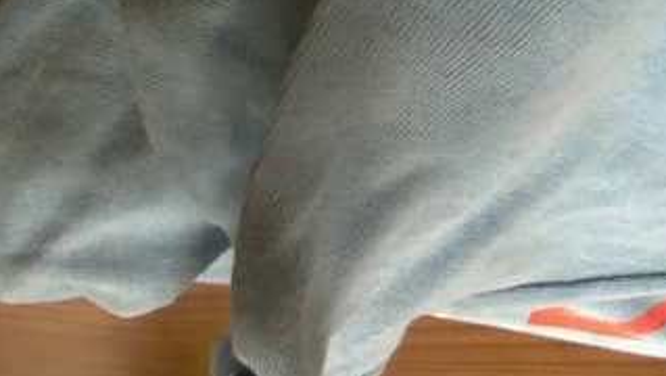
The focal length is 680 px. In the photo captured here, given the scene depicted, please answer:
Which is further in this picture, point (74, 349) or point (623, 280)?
point (74, 349)

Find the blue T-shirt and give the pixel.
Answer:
(571, 95)

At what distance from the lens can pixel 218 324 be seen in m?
0.217

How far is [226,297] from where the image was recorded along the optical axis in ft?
0.672

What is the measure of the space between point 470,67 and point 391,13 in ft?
0.053

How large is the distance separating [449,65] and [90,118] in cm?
7.1

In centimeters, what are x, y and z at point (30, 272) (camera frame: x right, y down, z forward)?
(-7.2, 2.0, 15.7)

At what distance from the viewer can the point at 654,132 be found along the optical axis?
0.469 feet

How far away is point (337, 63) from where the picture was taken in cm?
10.4

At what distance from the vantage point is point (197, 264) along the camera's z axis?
0.162 meters

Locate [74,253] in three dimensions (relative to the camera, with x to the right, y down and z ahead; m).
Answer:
(-0.060, 0.015, 0.155)

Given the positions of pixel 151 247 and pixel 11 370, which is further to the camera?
pixel 11 370

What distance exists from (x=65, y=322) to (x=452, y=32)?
159 mm

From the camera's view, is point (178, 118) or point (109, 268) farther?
point (109, 268)

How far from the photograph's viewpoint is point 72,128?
134mm

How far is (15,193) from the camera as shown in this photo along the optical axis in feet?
0.471

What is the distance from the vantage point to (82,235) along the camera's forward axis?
151 mm

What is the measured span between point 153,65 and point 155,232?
0.047 metres
